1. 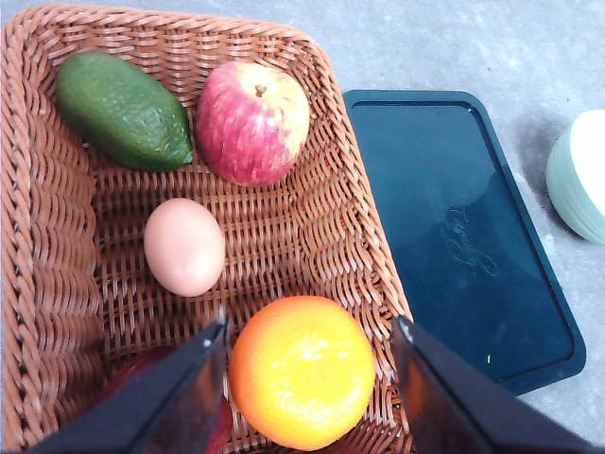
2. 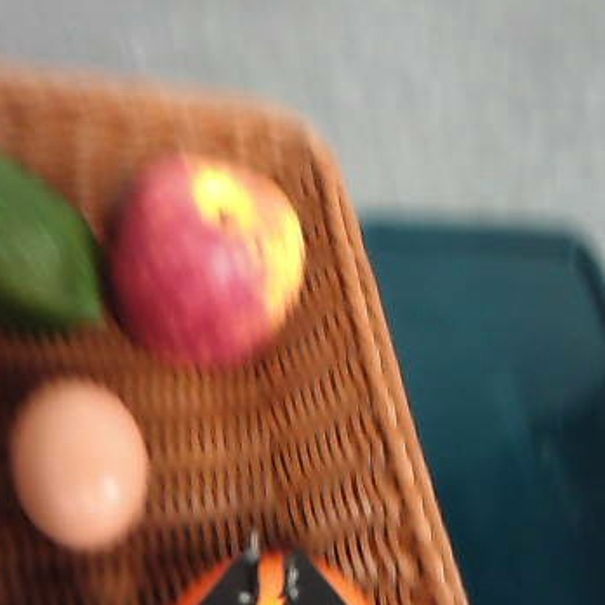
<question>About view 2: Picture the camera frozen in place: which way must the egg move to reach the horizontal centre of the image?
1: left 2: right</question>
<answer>2</answer>
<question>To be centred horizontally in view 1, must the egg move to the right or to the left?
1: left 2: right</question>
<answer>2</answer>
